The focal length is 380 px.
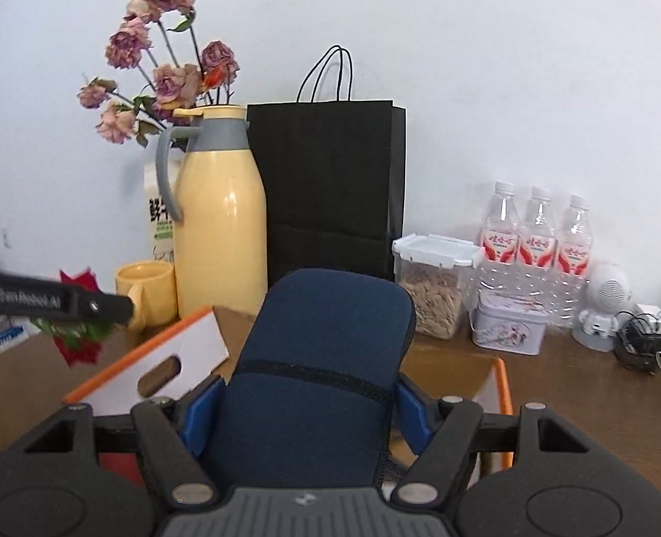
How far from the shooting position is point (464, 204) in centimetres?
59.7

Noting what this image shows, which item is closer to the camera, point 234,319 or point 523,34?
point 234,319

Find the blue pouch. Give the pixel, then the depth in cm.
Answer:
[322,373], 12.1 cm

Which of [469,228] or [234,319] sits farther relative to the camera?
[469,228]

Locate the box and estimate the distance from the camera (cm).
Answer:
(183, 357), 37.9 cm

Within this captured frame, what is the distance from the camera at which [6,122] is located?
104.7cm

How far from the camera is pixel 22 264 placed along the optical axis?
120.5 cm

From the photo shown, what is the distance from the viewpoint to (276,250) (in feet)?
2.042

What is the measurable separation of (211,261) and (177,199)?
9.6cm

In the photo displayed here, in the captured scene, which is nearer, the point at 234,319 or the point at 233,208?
the point at 234,319

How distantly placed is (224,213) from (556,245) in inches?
19.23

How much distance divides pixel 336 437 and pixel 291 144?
52.8 centimetres

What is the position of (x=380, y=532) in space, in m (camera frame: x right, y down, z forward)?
(0.008, 0.037, 0.045)

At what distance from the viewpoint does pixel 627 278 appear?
18.70 inches

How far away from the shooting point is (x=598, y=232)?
0.518m

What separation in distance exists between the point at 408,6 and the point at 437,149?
259 millimetres

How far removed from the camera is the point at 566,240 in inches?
20.08

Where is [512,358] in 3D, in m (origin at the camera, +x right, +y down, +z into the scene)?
(0.254, 0.120, 0.478)

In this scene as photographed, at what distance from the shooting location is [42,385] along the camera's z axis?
35.0cm
